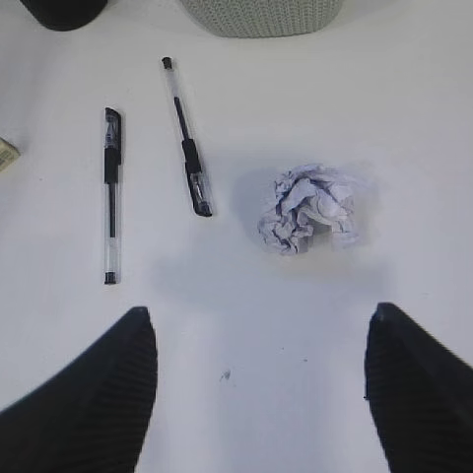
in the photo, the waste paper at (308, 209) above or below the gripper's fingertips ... above
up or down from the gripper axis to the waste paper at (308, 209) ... down
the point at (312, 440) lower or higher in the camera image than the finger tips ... lower
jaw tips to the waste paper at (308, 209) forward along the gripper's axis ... 7.7in
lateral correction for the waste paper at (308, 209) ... right
